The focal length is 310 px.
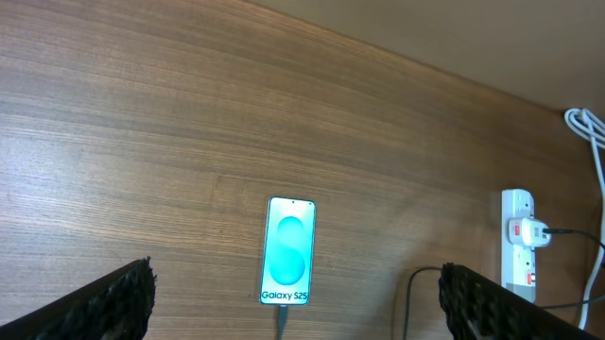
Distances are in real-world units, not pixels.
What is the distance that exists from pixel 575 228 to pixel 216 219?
736 mm

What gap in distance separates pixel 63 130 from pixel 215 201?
0.20 m

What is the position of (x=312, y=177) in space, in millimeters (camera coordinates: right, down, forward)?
(14, 10, 471)

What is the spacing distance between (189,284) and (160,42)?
335 mm

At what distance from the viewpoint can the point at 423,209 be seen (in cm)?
52.8

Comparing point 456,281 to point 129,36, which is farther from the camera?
point 129,36

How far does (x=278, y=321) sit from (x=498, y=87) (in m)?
0.63

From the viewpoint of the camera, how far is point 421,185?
1.754 ft

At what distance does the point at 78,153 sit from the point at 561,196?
881 mm

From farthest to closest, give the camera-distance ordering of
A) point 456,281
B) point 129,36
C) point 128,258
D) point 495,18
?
point 495,18, point 129,36, point 128,258, point 456,281

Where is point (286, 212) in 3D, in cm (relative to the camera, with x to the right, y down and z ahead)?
(-2.4, 6.1, 44.0)

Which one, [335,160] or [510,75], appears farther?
[510,75]

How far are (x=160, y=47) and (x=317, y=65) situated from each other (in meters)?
0.24

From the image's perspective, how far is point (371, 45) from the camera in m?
0.55

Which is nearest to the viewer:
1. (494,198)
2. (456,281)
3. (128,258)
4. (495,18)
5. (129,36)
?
(456,281)

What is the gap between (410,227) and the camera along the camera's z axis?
513 millimetres

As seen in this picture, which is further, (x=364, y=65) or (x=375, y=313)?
(x=364, y=65)

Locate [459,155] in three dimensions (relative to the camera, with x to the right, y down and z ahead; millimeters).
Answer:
(295, -29, 576)

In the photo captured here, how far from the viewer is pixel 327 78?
51.1 centimetres

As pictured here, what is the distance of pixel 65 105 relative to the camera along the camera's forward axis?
38.1cm

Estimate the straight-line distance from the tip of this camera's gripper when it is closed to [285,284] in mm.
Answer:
350

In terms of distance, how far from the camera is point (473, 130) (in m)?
0.60

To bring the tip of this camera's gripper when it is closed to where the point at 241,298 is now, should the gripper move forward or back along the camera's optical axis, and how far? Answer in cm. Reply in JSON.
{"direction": "forward", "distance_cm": 31.2}

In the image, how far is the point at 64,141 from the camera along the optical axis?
14.70 inches

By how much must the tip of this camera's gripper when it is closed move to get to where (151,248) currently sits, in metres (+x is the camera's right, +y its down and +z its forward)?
(-0.190, 0.065, 0.288)

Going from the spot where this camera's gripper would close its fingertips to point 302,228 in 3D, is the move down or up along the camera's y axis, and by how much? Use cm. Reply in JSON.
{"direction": "down", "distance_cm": 4.9}

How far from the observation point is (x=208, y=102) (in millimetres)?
440
